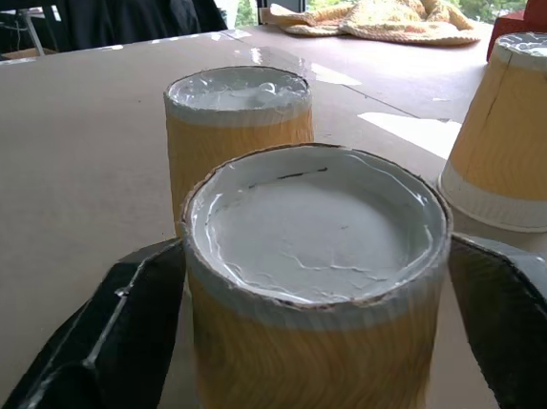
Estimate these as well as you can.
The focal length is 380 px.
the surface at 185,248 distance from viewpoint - 2.9 in
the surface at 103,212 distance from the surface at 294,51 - 14.7 in
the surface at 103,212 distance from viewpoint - 8.7 in
